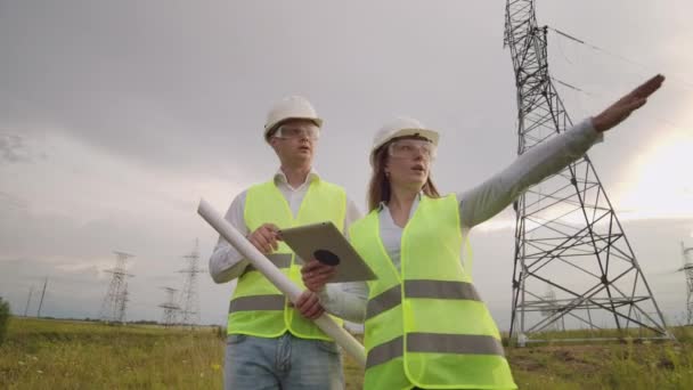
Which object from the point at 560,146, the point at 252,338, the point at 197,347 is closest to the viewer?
the point at 560,146

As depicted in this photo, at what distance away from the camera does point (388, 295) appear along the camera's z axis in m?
2.45

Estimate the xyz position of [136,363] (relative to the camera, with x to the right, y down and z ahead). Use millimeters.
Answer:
(-4801, 3839, 10508)

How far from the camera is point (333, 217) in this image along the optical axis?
134 inches

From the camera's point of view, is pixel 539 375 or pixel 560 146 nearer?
pixel 560 146

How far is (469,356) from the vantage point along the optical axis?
2156mm

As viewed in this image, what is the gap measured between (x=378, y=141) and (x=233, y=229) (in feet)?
3.89

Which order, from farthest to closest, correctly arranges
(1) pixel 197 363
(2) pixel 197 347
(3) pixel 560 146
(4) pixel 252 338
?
(2) pixel 197 347, (1) pixel 197 363, (4) pixel 252 338, (3) pixel 560 146

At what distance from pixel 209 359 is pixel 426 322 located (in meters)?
9.58

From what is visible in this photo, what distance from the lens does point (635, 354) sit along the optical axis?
935 centimetres

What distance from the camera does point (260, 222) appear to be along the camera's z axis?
341cm

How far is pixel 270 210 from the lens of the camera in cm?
341

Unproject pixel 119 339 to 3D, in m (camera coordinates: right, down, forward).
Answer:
(-7.26, 4.60, 14.70)

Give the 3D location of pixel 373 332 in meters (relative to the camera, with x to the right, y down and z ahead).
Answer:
(0.14, 0.74, 2.47)

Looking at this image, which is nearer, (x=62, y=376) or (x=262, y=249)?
(x=262, y=249)

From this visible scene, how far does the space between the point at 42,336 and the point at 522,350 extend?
617 inches

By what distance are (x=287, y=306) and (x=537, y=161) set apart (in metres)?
1.76

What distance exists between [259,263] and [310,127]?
1.15 meters

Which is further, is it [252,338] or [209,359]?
[209,359]

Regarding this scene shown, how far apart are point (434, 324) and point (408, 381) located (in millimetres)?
294

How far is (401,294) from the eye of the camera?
2375mm

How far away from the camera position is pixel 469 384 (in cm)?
211

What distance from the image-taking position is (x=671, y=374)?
629cm
